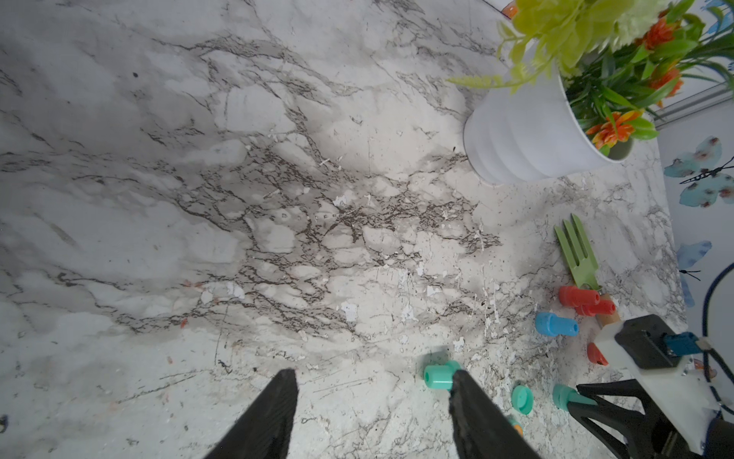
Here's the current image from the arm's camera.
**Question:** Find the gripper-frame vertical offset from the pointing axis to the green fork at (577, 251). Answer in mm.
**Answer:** down: 101

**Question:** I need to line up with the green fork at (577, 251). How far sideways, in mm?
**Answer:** right: 301

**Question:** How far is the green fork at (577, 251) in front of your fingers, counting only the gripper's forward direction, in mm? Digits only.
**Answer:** 261

